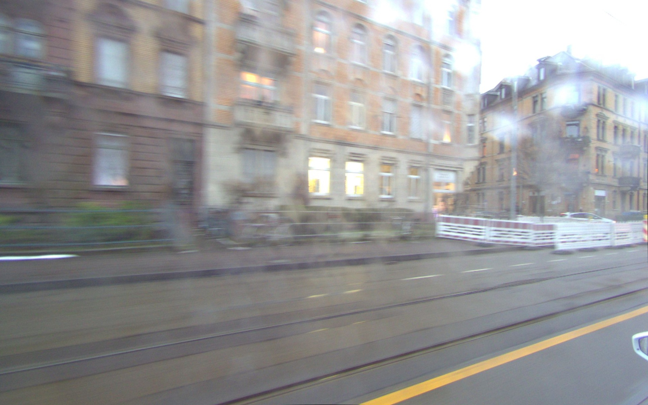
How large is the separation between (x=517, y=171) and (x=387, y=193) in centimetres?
895

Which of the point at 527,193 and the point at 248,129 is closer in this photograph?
the point at 527,193

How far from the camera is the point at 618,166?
38.9 metres

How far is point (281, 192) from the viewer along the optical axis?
1772 cm

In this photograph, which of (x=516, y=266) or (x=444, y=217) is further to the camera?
(x=444, y=217)

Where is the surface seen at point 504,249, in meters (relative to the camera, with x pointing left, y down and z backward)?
(-7.33, 1.76, -13.72)

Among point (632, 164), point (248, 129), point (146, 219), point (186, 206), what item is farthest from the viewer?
point (632, 164)

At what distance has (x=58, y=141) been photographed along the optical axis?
1072cm

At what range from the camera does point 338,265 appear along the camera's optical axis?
9.40m

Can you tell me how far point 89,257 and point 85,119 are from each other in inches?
304

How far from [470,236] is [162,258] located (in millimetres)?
11676

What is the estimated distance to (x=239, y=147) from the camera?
1653 cm

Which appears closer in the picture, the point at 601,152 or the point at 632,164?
the point at 601,152

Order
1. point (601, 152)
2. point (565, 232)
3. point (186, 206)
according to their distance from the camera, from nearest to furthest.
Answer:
point (186, 206), point (565, 232), point (601, 152)

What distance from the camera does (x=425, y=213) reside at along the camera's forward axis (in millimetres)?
14993

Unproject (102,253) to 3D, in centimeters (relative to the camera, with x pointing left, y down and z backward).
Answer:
(585, 123, -868)

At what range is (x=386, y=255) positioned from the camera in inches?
406

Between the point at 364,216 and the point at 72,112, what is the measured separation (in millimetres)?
12432

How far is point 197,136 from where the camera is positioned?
51.4 feet

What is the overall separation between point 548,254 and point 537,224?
4.52 feet

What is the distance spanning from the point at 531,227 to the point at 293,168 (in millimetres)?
11531

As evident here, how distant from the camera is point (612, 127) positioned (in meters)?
39.1

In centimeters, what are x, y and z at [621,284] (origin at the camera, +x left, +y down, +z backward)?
(-609, 158, -685)
